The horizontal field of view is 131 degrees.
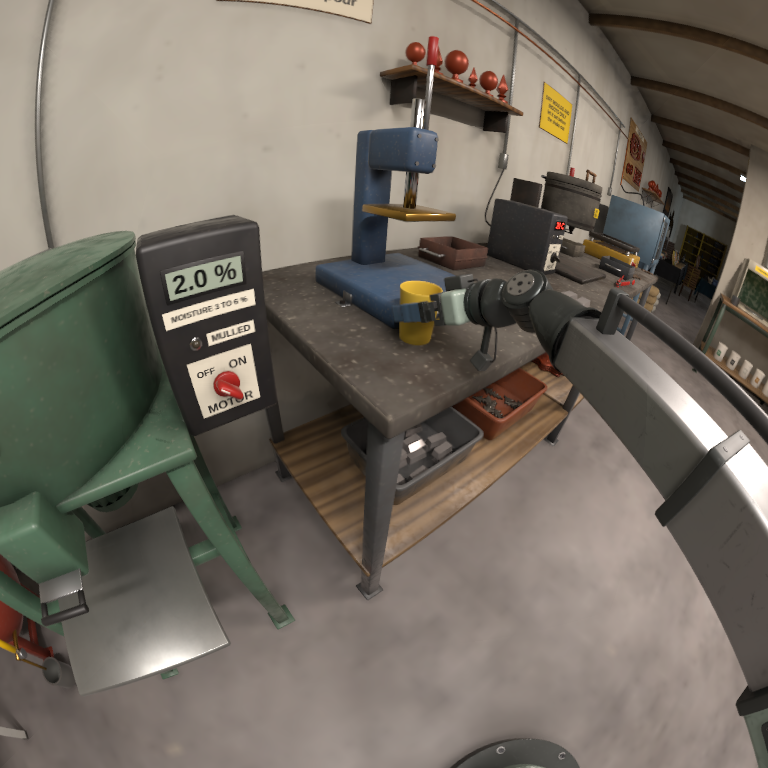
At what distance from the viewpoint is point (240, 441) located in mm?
1235

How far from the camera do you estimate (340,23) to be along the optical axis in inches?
22.93

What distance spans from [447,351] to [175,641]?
679 mm

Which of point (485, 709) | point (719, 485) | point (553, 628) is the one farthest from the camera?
point (553, 628)

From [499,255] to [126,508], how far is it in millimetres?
1790

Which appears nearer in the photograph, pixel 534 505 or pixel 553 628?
pixel 553 628

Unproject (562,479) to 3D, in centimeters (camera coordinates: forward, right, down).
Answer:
(141.9, 86.4, 46.2)

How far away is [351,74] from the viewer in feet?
2.370

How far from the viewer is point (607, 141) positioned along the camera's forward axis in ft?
6.025

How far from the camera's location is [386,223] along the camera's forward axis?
0.782 m

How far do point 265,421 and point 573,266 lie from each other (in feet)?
4.826

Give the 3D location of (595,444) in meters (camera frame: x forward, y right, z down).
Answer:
(1.618, 1.198, 0.343)

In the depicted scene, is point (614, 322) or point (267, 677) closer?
point (614, 322)

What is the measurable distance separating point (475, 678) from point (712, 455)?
3.466ft

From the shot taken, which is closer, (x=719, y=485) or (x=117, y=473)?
(x=719, y=485)

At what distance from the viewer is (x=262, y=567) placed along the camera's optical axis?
3.331ft

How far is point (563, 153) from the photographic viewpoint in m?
1.564

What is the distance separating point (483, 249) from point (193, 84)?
1021 mm

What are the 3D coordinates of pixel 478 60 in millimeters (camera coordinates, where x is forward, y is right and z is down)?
(897, 397, -1358)

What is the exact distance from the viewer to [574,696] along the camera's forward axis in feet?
2.059

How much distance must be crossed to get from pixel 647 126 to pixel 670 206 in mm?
4197

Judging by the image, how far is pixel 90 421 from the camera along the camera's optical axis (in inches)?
11.20

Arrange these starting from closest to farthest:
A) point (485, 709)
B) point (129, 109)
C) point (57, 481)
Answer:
1. point (57, 481)
2. point (129, 109)
3. point (485, 709)
